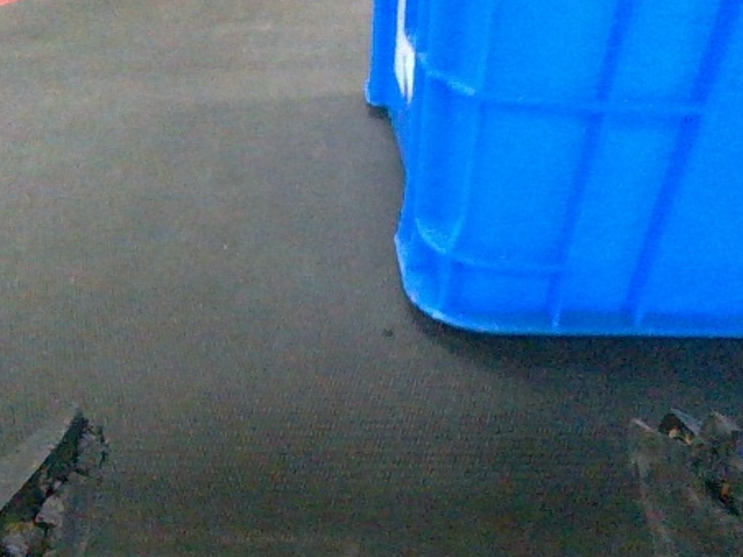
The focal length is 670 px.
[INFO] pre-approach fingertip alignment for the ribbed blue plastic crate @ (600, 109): Right by 73 mm and up by 18 mm.
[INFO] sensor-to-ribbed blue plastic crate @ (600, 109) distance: 191 mm.
